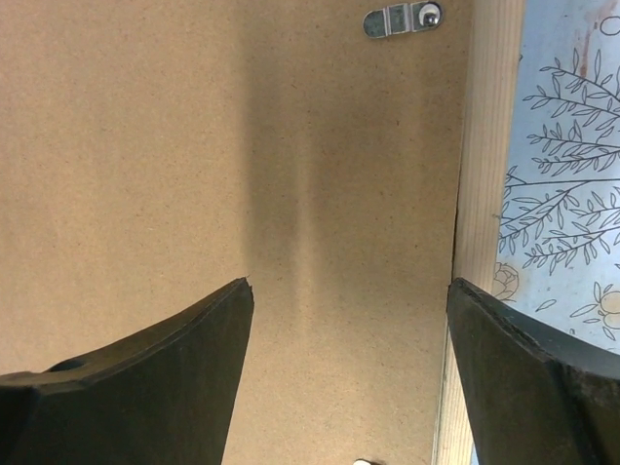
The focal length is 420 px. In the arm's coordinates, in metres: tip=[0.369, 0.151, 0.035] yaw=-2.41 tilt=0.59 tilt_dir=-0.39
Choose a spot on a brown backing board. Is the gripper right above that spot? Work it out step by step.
Brown backing board: pixel (189, 142)
Spot straight below the gripper: (360, 268)
Gap right in the picture: about -0.075 m
Gap up in the picture: about 0.046 m
Picture right, in the arm's axes = (cos(yaw), sin(yaw)) = (cos(-2.41), sin(-2.41)) = (-0.744, -0.668)
Picture up, in the arm's axes = (-sin(yaw), cos(yaw)) = (0.668, -0.744)
Move = gap right * picture right + gap up * picture up = -0.075 * (-0.744, -0.668) + 0.046 * (0.668, -0.744) = (0.087, 0.016) m
New position = tip + move = (0.369, 0.151) + (0.087, 0.016) = (0.456, 0.167) m
Distance to move = sqrt(0.087^2 + 0.016^2) = 0.088 m
Lined up (within 0.02 m)? 0.088 >= 0.02, so no
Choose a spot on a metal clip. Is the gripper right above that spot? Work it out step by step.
Metal clip: pixel (416, 17)
Spot straight below the gripper: (360, 268)
Gap right in the picture: about 0.017 m
Gap up in the picture: about 0.088 m
Picture right, in the arm's axes = (cos(yaw), sin(yaw)) = (cos(-2.41), sin(-2.41)) = (-0.744, -0.668)
Picture up, in the arm's axes = (-sin(yaw), cos(yaw)) = (0.668, -0.744)
Move = gap right * picture right + gap up * picture up = 0.017 * (-0.744, -0.668) + 0.088 * (0.668, -0.744) = (0.046, -0.077) m
New position = tip + move = (0.369, 0.151) + (0.046, -0.077) = (0.415, 0.074) m
Distance to move = sqrt(0.046^2 + (-0.077)^2) = 0.090 m
Lined up (within 0.02 m)? 0.090 >= 0.02, so no
